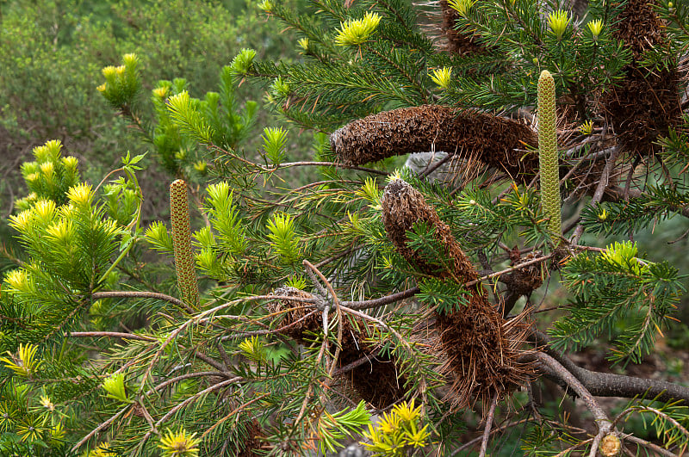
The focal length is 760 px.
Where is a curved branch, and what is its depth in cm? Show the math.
Position in the image: (140, 296)
Edge pixels: (93, 293), (193, 310)
Size in pixels = √((193 - 93)² + (310 - 293)²) = 101 px
True size ≈ 8.9 cm
Depth = focal length · true size / size in pixels = 760 · 8.9 / 101 = 67.0 cm
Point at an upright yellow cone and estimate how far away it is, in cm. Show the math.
Position in the image: (549, 154)
Edge pixels: (543, 70), (555, 243)
Size in pixels = √((555 - 543)² + (243 - 70)²) = 173 px
True size ≈ 15.5 cm
Depth = focal length · true size / size in pixels = 760 · 15.5 / 173 = 68.1 cm
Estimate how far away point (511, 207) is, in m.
0.693
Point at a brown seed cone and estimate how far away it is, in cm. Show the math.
Position in the image: (466, 327)
Edge pixels: (395, 181), (504, 394)
Size in pixels = √((504 - 395)² + (394 - 181)²) = 239 px
True size ≈ 22.4 cm
Depth = focal length · true size / size in pixels = 760 · 22.4 / 239 = 71.2 cm
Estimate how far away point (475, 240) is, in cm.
73.1
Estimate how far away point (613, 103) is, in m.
0.770
